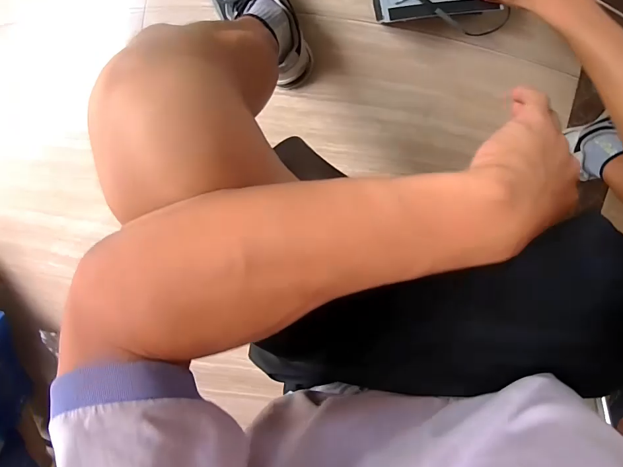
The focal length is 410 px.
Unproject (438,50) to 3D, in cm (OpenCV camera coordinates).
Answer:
(19.9, -30.6, 59.9)

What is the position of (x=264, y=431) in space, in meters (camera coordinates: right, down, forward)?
(-0.040, 0.144, 0.273)

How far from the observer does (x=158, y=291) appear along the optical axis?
18.7cm

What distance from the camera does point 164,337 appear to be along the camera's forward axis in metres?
0.18

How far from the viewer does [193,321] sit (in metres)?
0.18

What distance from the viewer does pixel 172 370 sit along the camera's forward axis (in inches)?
7.94

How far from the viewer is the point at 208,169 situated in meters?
0.20

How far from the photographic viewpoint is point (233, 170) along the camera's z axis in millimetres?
213

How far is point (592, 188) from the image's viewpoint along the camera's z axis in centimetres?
56.9

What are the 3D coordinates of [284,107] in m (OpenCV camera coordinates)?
(-0.049, -0.204, 0.640)

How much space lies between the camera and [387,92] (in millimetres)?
622

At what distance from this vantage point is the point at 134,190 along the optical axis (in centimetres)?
20.5
